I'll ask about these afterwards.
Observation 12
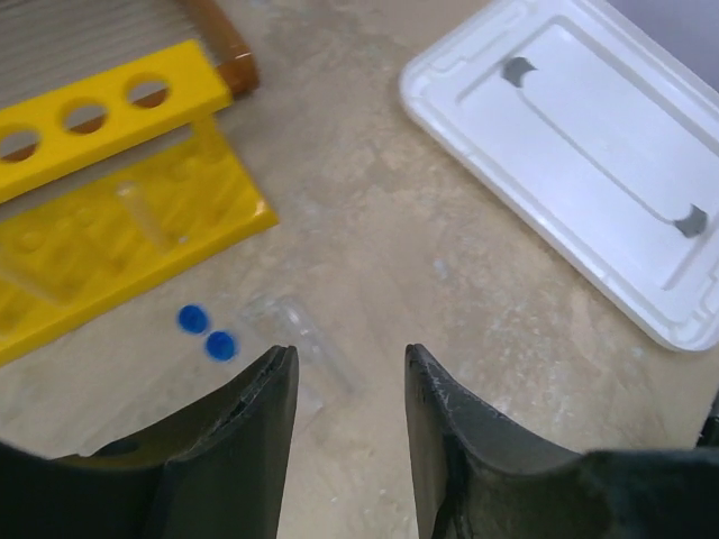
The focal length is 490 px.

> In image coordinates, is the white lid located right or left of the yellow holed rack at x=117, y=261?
right
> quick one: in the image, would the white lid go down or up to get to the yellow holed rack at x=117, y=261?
down
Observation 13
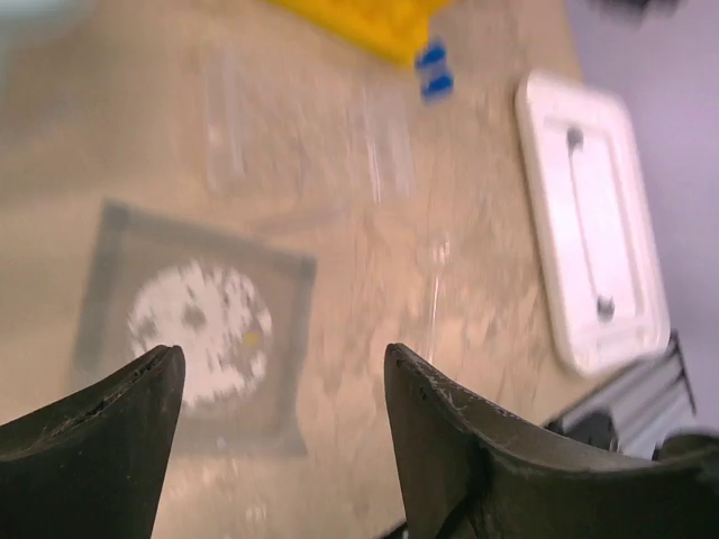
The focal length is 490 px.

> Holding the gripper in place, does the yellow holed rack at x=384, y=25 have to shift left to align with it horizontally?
yes
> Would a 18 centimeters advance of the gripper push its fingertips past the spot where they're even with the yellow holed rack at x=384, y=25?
no
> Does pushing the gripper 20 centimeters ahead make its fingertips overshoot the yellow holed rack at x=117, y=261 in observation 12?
yes
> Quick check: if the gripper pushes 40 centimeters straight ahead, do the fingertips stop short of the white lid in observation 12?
no
